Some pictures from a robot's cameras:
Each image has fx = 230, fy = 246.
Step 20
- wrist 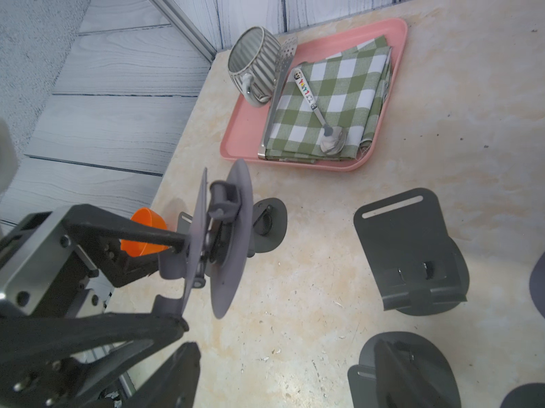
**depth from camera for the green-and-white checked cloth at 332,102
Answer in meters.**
About 0.339 metres.

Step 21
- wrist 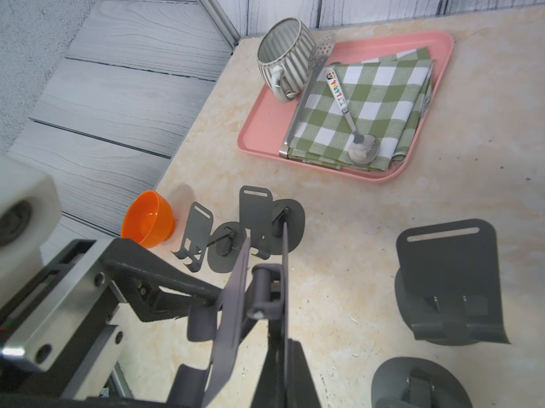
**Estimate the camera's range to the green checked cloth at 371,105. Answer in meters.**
About 0.319 metres.

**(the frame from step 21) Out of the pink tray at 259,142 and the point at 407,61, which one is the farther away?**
The pink tray at 259,142.

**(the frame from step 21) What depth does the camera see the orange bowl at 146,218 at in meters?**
About 0.489 metres.

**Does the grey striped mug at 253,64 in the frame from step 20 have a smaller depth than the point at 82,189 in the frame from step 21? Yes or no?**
Yes.

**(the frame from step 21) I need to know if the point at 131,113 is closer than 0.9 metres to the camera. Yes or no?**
Yes.

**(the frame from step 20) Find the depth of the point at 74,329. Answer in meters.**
About 0.104 metres.

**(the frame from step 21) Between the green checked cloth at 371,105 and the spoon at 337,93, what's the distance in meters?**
About 0.052 metres.

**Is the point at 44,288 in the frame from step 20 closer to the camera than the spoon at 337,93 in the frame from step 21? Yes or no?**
Yes.

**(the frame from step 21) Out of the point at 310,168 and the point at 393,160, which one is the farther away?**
The point at 310,168.

